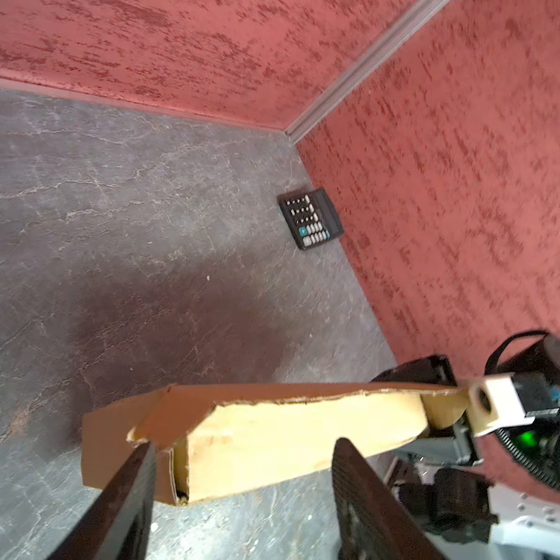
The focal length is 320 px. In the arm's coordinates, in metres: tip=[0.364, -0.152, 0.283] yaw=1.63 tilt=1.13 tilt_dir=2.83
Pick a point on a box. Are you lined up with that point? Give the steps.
Box: at (261, 446)
Spot straight below the gripper: (51, 474)
Gap right in the picture: about 0.072 m
Gap up in the picture: about 0.011 m
Picture right, in the arm's axes = (cos(yaw), sin(yaw)) = (cos(1.63), sin(1.63)) = (-0.059, 0.998)
Picture up, in the arm's axes = (-sin(yaw), cos(yaw)) = (-0.998, -0.059)
Move = gap right * picture right + gap up * picture up = 0.072 * (-0.059, 0.998) + 0.011 * (-0.998, -0.059) = (-0.015, 0.071) m
Target = tip + move = (0.364, -0.152) + (-0.015, 0.071) = (0.349, -0.081) m
Distance to move = sqrt((-0.015)^2 + 0.071^2) = 0.073 m
Lined up (within 0.02 m)? 0.073 >= 0.02, so no
